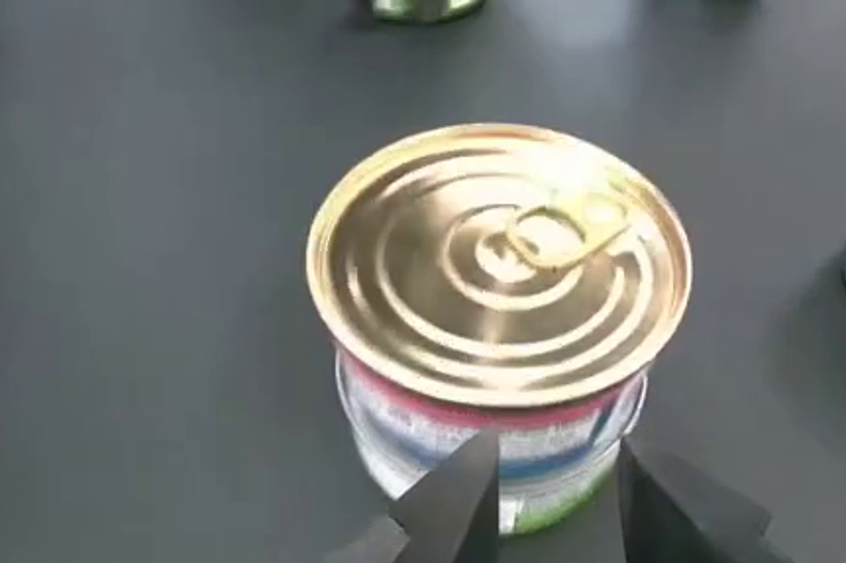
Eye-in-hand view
sideways alignment to the can at (499, 255)	Left: 0.4in.
Vertical end effector aim correction toward the can at (499, 255) (wrist cam)	Up.
